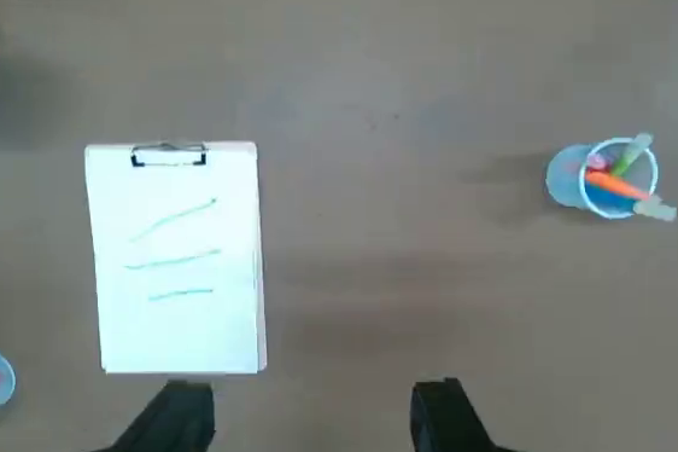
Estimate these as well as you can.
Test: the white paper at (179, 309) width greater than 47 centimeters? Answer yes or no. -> no
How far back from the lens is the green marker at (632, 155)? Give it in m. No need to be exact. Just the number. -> 0.52
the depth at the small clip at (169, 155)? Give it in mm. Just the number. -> 596
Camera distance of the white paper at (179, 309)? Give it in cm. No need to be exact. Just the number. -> 63
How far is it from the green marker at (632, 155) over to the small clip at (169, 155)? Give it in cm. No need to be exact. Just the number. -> 55
